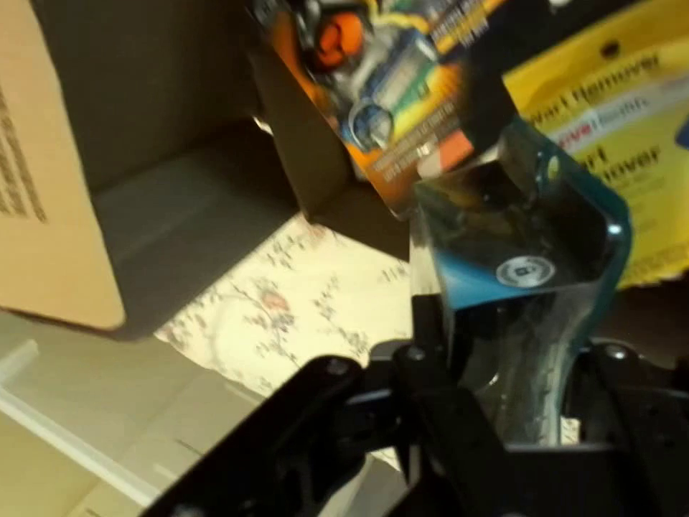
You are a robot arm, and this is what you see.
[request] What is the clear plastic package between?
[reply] It is between the black fingers of the gripper.
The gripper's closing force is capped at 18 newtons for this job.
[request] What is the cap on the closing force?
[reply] 18 newtons
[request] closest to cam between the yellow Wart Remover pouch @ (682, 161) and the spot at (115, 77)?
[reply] yellow Wart Remover pouch @ (682, 161)
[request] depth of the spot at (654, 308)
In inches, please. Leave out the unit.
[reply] 11.1
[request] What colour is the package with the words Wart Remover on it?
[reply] It is mostly yellow.
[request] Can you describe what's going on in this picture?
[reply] A black gripper is holding a clear plastic package with a blue and black insert. Around it are open cardboard boxes, a floral-patterned surface and a couple of other colourful retail packages. The view is tilted and a little blurry.
